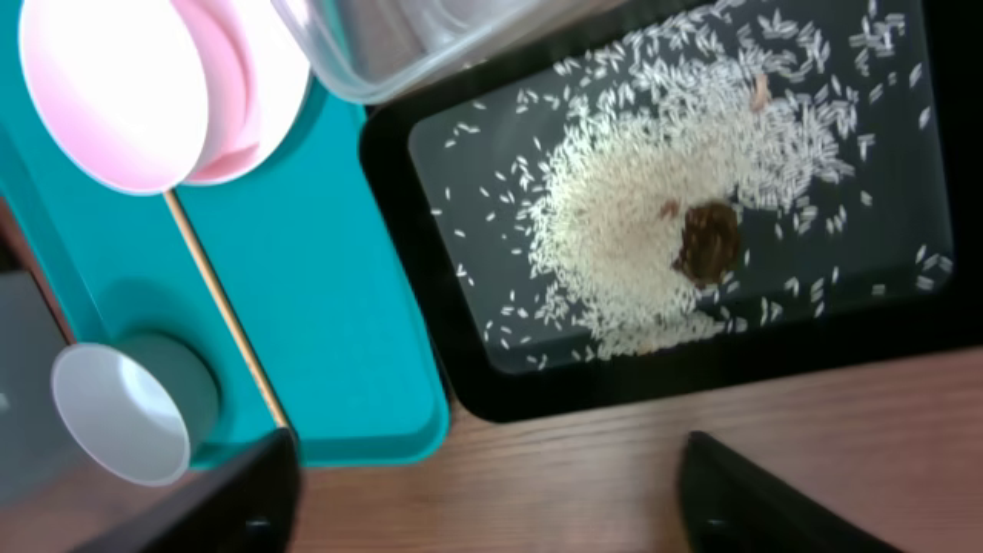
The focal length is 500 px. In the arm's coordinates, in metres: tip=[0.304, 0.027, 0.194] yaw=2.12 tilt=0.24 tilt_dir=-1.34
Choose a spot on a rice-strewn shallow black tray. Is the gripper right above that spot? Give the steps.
Rice-strewn shallow black tray: pixel (868, 329)
Spot straight below the gripper: (571, 216)
Offset right in the image ≈ 0.151 m
Offset up in the image ≈ -0.044 m
Image right, in the arm's axes = (cos(yaw), sin(yaw)) = (cos(2.12), sin(2.12)) = (-0.522, 0.853)
Image up, in the arm's axes = (-sin(yaw), cos(yaw)) = (-0.853, -0.522)
Move = offset right × image right + offset up × image up = 0.151 × (-0.522, 0.853) + (-0.044) × (-0.853, -0.522) = (-0.041, 0.152) m
New position = tip + move = (0.304, 0.027) + (-0.041, 0.152) = (0.263, 0.179) m
Length of the move = √((-0.041)² + 0.152²) = 0.157 m
Lined up (within 0.02 m)? 0.157 ≥ 0.02, so no
